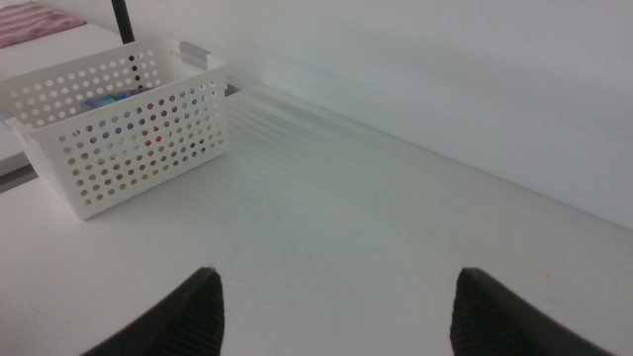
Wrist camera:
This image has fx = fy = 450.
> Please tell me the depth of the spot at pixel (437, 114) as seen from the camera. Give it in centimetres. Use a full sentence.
The distance between the lens and the spot at pixel (437, 114) is 65.4cm.
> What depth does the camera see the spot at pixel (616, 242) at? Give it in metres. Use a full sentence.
The spot at pixel (616, 242) appears at a camera distance of 0.530m.
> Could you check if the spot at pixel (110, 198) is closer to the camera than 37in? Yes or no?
yes
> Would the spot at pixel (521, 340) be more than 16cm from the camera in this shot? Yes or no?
no
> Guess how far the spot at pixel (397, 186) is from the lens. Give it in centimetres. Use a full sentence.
The spot at pixel (397, 186) has a depth from the camera of 62.2cm.
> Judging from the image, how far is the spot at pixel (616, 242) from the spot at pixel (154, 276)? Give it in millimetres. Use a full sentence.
The spot at pixel (154, 276) lies at a distance from the spot at pixel (616, 242) of about 536mm.
